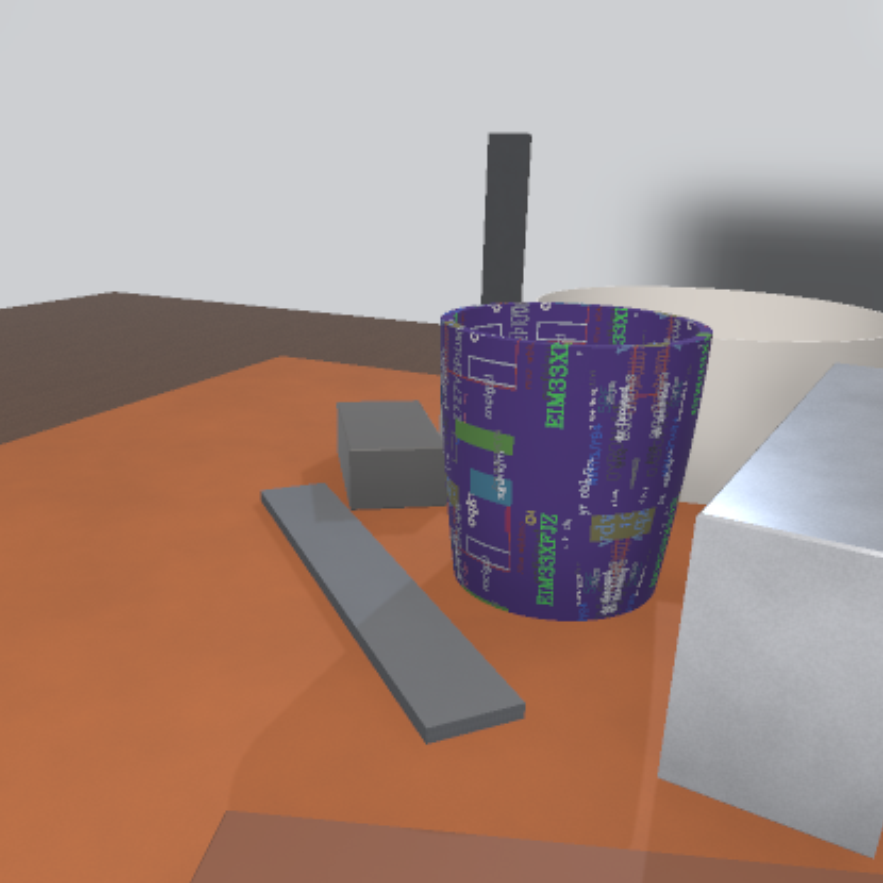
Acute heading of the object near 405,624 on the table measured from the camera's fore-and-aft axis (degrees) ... 25°
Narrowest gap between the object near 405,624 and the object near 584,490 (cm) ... 1.7 cm
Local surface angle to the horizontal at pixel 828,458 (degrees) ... 0°
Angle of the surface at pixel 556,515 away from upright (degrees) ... 5°
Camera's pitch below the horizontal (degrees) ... 17°
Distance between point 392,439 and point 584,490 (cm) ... 13.3 cm
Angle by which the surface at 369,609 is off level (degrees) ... 0°
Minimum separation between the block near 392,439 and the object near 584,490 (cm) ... 3.4 cm
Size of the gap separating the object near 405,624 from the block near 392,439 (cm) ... 0.4 cm
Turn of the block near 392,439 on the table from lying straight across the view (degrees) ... 80°
